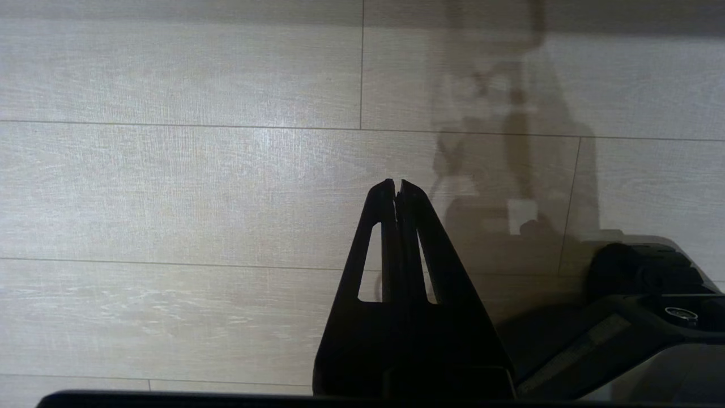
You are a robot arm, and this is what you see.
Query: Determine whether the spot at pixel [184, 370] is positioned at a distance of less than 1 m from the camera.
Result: yes
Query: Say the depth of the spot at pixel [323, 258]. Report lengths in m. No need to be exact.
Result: 0.52 m
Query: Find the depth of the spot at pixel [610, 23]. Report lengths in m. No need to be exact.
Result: 0.45 m
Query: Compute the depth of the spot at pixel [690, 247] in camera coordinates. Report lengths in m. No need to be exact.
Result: 0.51 m
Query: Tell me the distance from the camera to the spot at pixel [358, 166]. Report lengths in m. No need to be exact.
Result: 0.49 m
